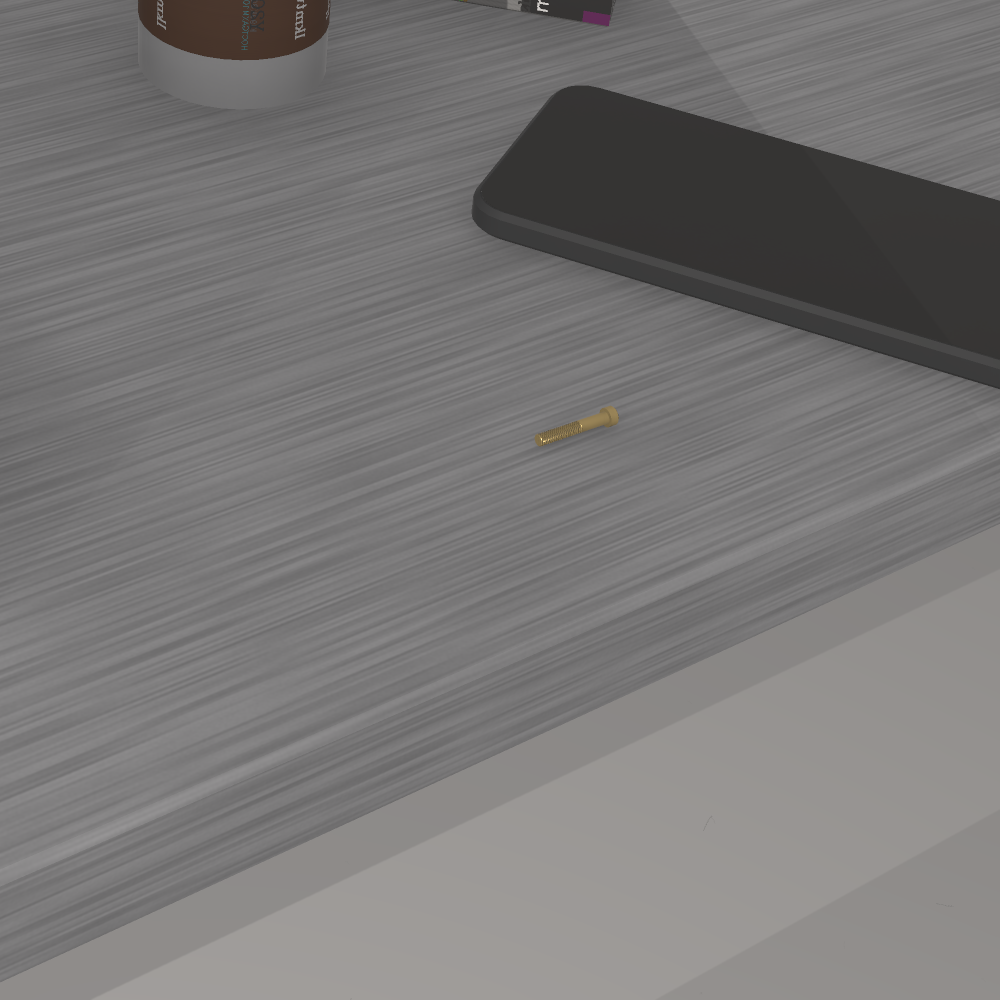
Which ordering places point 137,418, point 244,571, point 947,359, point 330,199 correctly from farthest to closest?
point 330,199 → point 947,359 → point 137,418 → point 244,571

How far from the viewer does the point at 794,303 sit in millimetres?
564

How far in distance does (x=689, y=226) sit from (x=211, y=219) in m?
0.121

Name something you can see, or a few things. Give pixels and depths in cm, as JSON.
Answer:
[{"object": "bolt", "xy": [579, 426], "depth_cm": 52.2}]

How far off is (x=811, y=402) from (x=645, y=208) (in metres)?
0.078

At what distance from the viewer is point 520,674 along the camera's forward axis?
1.542 feet

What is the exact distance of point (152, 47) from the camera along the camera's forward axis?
0.621 meters

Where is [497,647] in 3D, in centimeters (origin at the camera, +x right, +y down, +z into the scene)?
(-0.1, 3.0, 46.6)

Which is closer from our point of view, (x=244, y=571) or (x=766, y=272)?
(x=244, y=571)

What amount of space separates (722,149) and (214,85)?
138 millimetres

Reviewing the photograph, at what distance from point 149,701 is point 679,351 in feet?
0.572

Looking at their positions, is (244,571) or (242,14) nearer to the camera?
(244,571)

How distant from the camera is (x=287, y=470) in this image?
0.504 meters

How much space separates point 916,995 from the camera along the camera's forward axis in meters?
1.565

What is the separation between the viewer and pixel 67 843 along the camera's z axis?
414 mm

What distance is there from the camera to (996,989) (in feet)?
5.173

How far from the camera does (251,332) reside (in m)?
0.543

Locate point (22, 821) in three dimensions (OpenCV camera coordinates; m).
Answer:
(-0.087, 0.058, 0.417)
